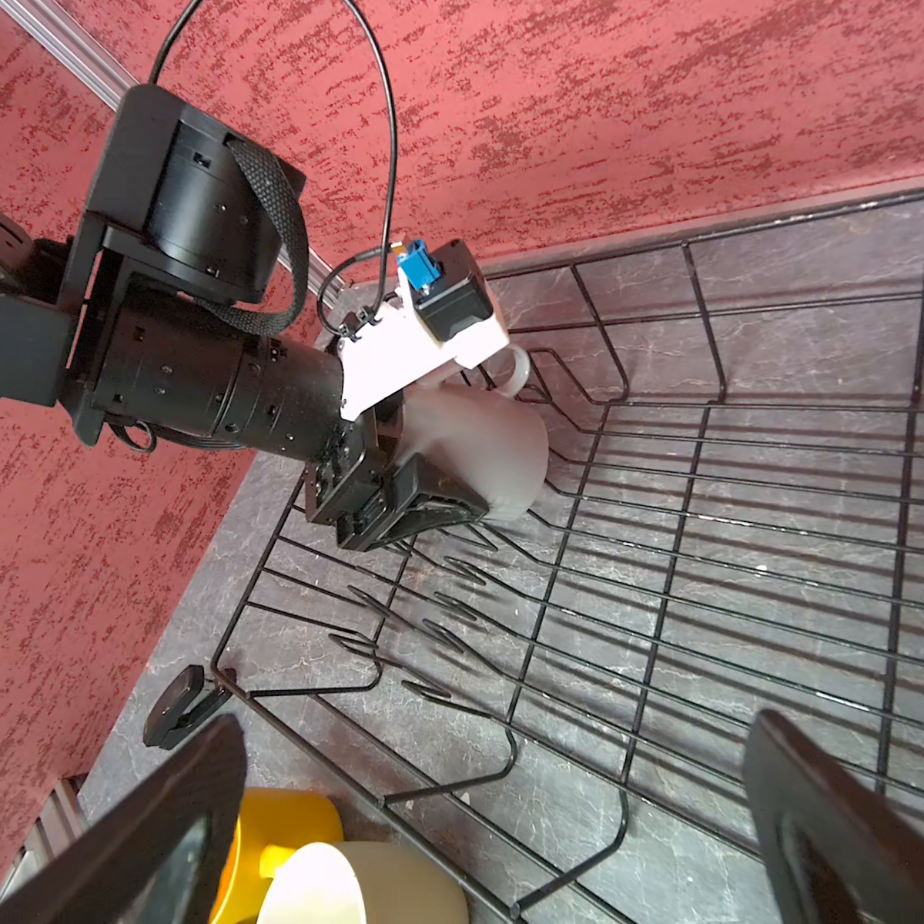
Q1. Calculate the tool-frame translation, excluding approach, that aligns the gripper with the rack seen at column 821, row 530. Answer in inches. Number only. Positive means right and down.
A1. (7.7, 3.5)

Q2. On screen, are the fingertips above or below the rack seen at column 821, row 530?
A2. below

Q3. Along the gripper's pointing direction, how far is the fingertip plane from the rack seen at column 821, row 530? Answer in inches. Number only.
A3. 7.6

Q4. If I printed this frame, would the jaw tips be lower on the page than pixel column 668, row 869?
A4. no

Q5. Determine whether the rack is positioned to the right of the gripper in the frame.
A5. yes

